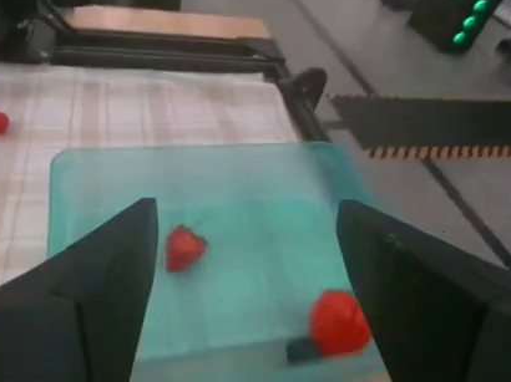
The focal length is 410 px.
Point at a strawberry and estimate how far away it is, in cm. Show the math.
Position in the image: (185, 246)
Endpoints: (169, 270), (194, 232)
Apparent size = √((194 − 169)² + (270 − 232)²) = 45 px
Actual size ≈ 3.7 cm
Depth = focal length × actual size / apparent size = 410 × 3.7 / 45 = 33.7 cm
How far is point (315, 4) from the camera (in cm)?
320.7
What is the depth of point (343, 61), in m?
2.558
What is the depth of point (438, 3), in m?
2.971
